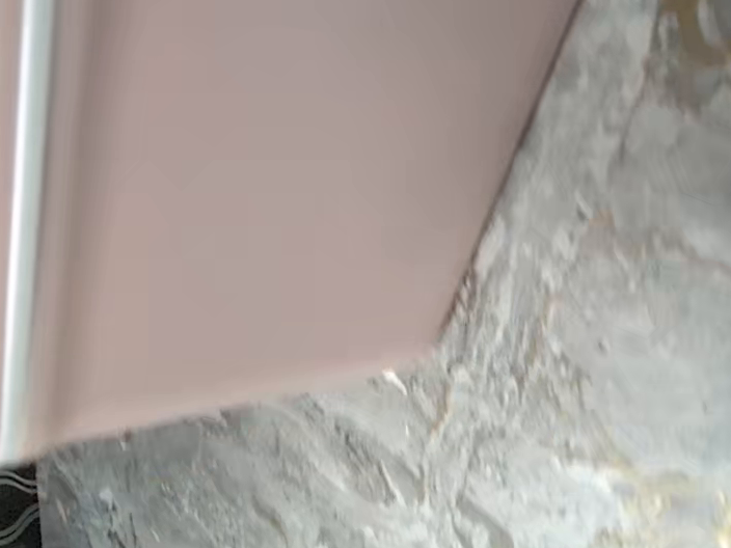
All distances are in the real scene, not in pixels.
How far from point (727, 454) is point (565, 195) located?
7.4 centimetres

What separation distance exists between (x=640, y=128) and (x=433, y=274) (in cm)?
6.8

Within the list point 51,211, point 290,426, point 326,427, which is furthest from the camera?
point 290,426

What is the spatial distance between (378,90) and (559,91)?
6.1 cm

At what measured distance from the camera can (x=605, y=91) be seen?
17.7 centimetres

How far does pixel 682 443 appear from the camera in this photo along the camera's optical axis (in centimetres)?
16.2

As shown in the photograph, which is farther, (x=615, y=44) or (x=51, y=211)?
(x=615, y=44)

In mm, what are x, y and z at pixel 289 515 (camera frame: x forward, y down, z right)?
(307, 101, -33)

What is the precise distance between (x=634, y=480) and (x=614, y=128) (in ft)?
0.276

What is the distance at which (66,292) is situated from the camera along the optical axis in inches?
5.15

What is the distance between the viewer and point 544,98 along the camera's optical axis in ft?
0.630

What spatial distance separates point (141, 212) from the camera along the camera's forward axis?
13.2 cm

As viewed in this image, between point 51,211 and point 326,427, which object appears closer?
point 51,211

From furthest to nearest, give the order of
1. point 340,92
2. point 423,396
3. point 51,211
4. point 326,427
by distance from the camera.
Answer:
point 326,427 > point 423,396 > point 340,92 > point 51,211

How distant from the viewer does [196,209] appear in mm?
139

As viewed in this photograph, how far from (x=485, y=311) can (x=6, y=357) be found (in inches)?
5.11

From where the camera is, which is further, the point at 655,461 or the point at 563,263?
the point at 563,263

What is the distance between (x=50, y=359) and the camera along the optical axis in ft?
0.442

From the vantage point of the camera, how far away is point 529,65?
183 millimetres

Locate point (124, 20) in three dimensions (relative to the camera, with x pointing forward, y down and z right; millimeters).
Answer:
(114, -36, -37)

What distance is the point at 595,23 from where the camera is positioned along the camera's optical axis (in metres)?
0.179

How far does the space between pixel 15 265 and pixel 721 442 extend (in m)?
0.150

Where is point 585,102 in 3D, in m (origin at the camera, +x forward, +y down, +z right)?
(0.182, -0.041, 0.058)
